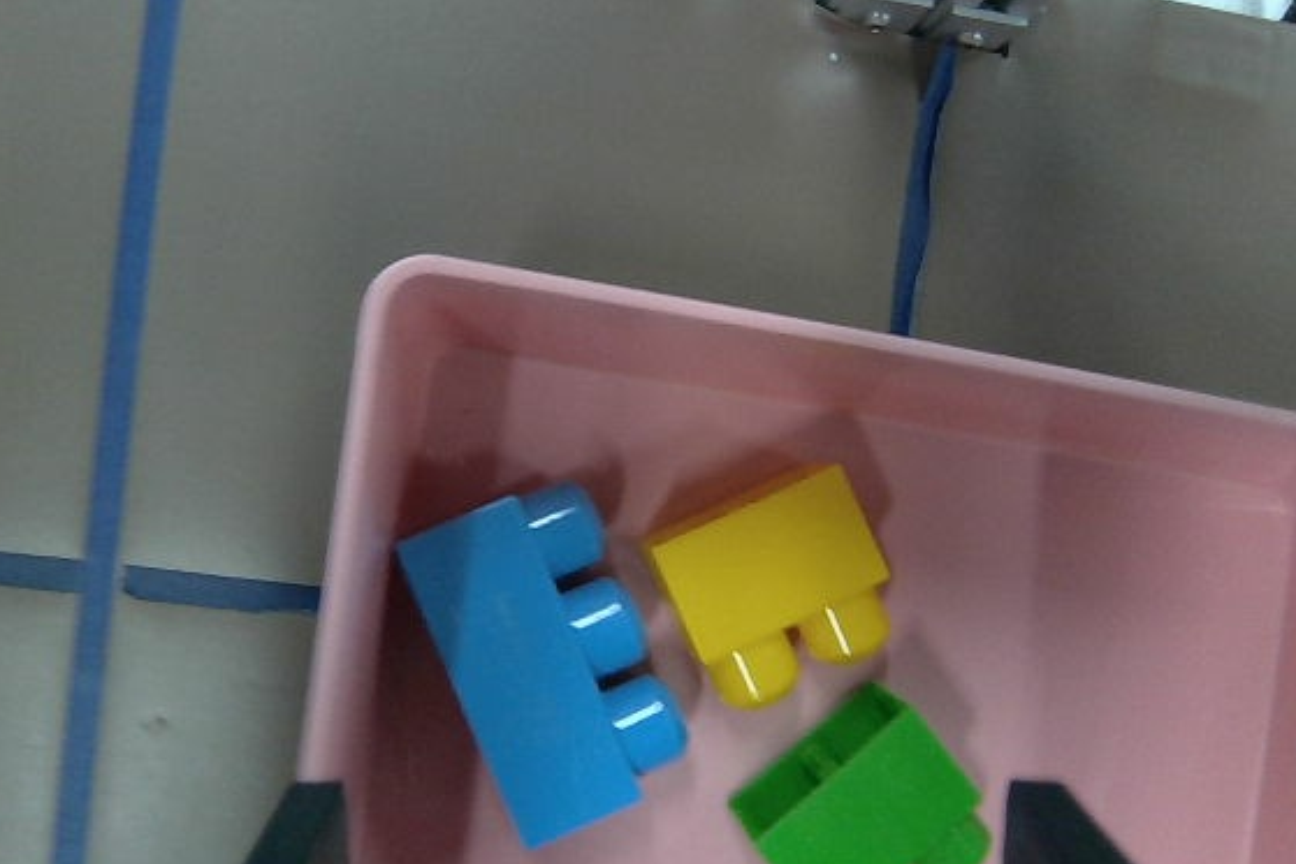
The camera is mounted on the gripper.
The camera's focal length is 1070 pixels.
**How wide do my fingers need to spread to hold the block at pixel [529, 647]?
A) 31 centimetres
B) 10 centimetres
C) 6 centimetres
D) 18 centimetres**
C)

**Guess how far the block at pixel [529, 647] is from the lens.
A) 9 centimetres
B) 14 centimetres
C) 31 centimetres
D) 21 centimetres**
C)

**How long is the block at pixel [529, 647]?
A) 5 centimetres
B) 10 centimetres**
B)

